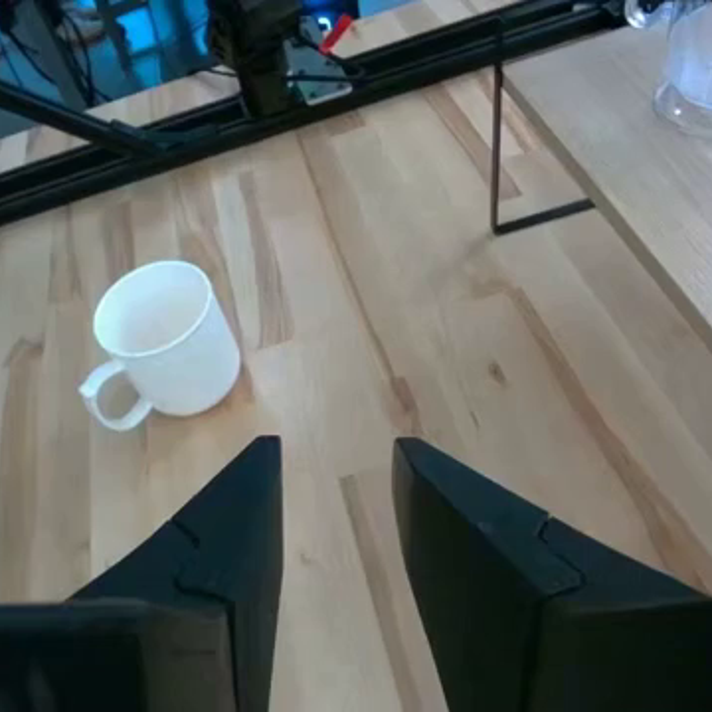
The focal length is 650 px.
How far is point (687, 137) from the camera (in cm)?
34.3
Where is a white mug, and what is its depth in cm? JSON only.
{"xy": [161, 327], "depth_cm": 46.2}
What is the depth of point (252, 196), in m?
0.631
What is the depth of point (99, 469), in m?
0.477
